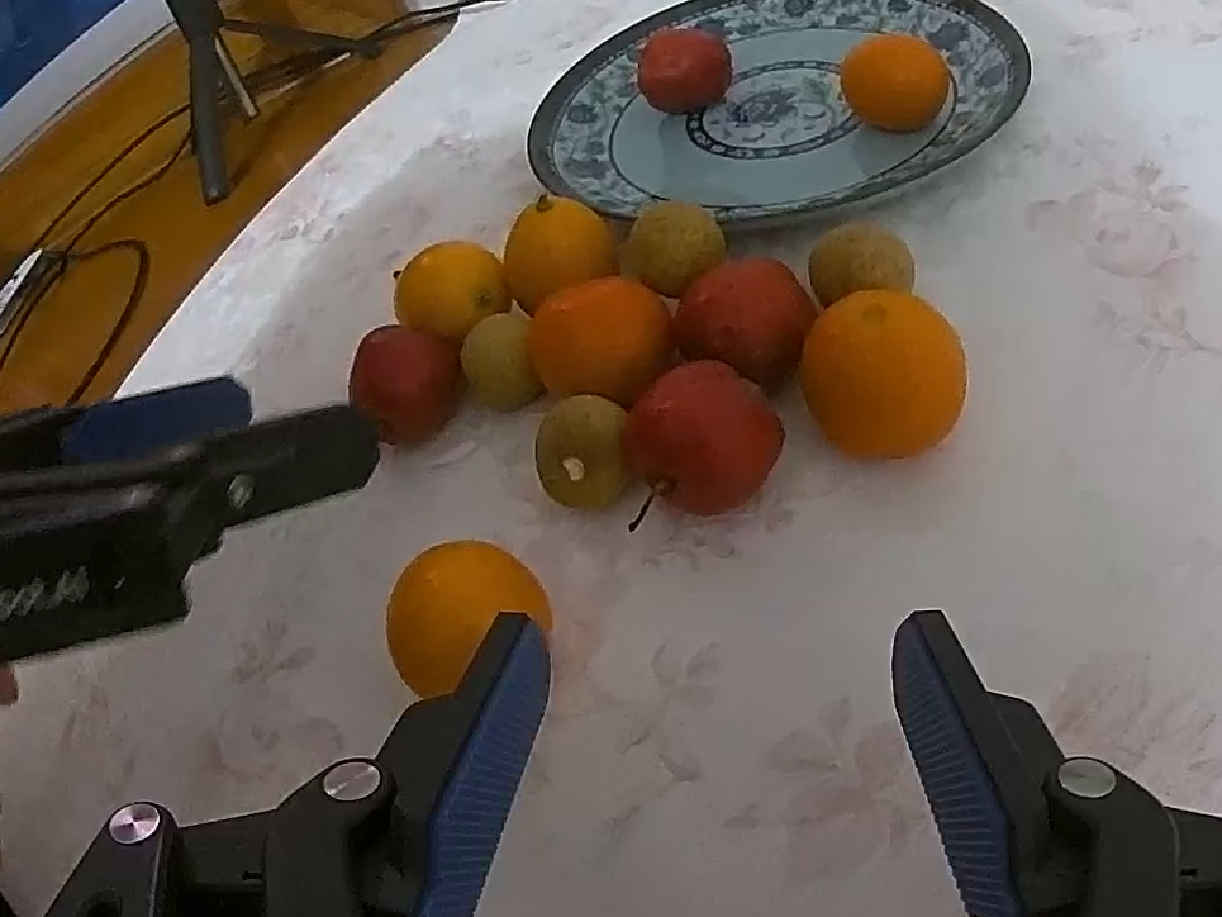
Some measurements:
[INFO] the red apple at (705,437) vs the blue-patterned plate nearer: The red apple.
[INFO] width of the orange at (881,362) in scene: 3.4 centimeters.
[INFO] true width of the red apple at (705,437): 3.0 centimeters.
